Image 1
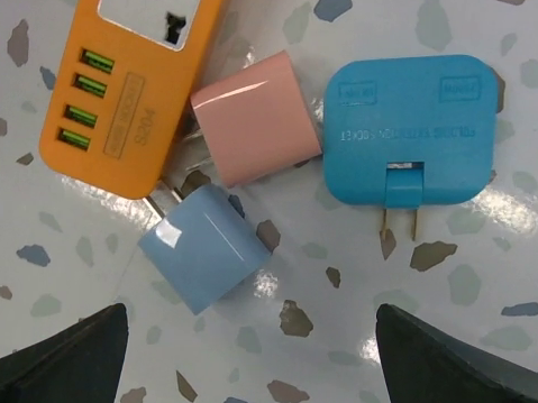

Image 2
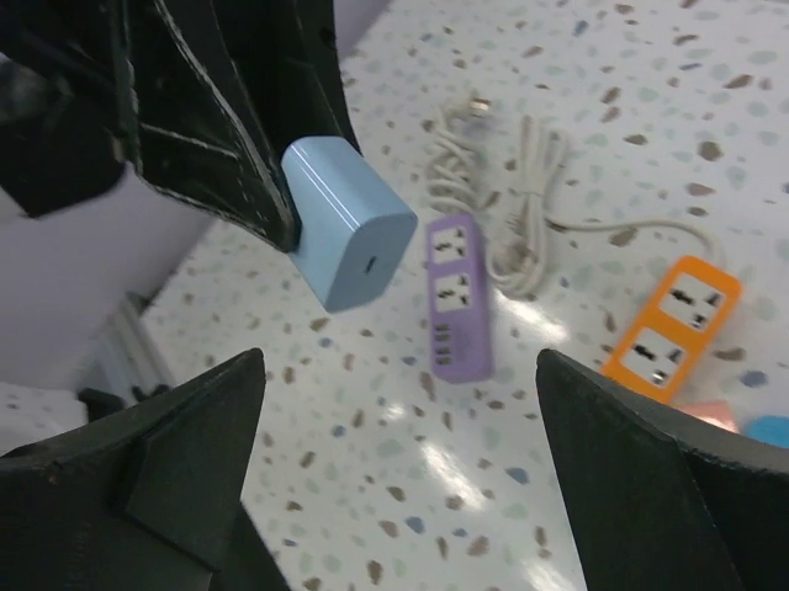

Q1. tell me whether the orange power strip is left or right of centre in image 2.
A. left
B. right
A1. B

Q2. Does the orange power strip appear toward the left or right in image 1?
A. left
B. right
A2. A

